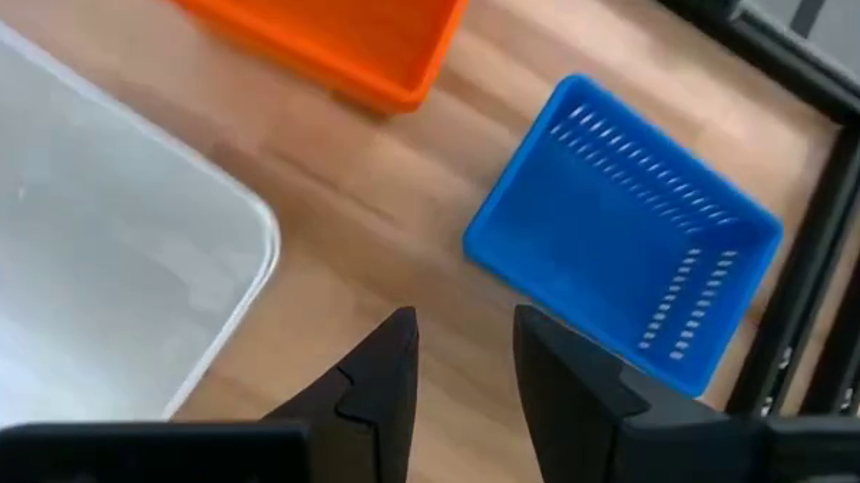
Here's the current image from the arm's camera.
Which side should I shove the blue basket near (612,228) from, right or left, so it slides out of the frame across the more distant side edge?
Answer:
right
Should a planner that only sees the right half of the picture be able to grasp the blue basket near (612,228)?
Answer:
yes
